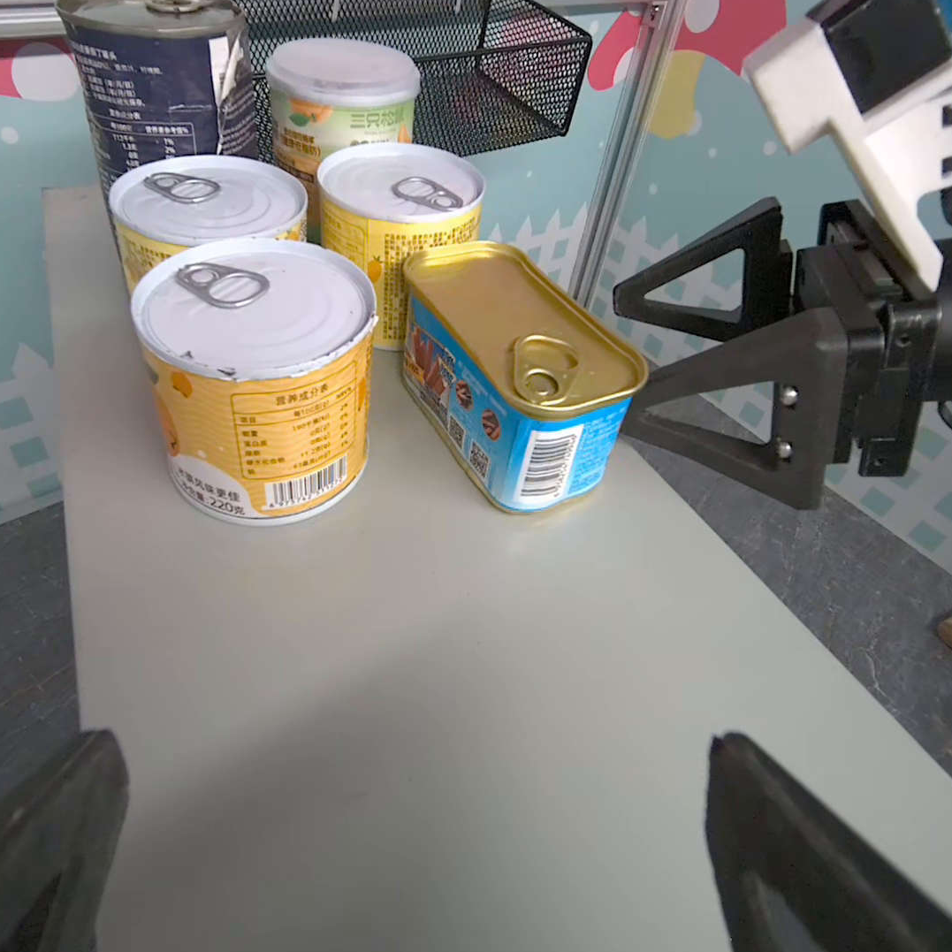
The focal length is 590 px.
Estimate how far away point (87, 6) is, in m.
0.242
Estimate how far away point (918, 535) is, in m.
0.729
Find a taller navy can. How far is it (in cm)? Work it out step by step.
Position in the image: (161, 49)
Opposite edges: (83, 95), (249, 54)
Size in pixels = sqrt((249 - 83)^2 + (95 - 54)^2) = 171 px
True size: about 6.9 cm
Distance from the camera = focal length * true size / size in pixels = 590 * 6.9 / 171 = 23.8 cm
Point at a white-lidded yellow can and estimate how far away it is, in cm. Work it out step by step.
Position in the image: (255, 314)
Opposite edges: (237, 239), (304, 517)
Size in pixels = sqrt((304 - 237)^2 + (517 - 239)^2) = 286 px
True size: about 9.6 cm
Distance from the camera = focal length * true size / size in pixels = 590 * 9.6 / 286 = 19.8 cm
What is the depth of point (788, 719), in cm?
17.0
